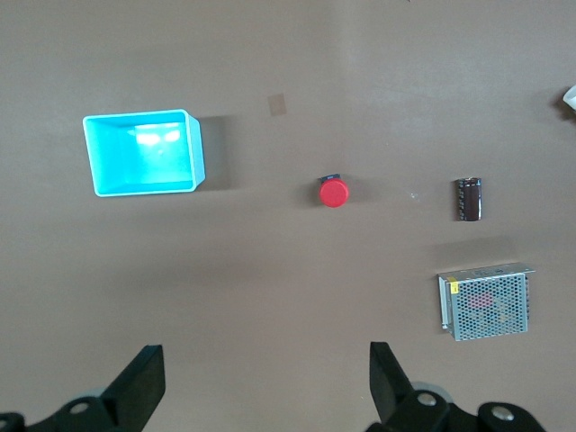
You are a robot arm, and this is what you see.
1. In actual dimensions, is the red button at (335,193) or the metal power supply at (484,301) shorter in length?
The red button.
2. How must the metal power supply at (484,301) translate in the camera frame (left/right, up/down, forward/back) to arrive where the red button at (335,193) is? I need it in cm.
Left by 24 cm, up by 16 cm, back by 6 cm.
